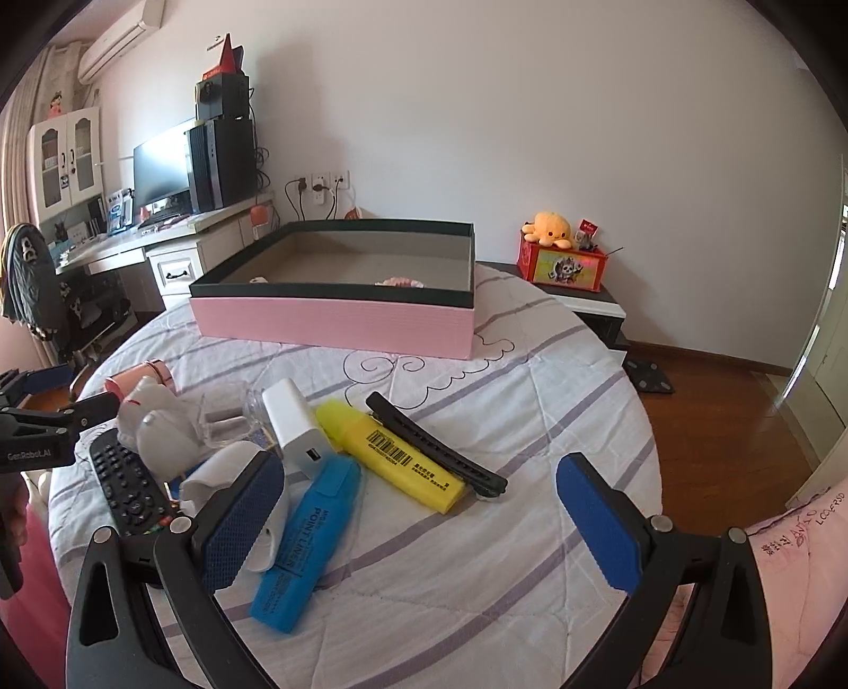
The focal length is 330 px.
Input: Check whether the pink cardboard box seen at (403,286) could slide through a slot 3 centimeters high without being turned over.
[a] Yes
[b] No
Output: [b] No
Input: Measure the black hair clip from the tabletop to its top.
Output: 2.1 centimeters
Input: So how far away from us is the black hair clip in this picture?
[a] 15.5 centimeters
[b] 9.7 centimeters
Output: [a] 15.5 centimeters
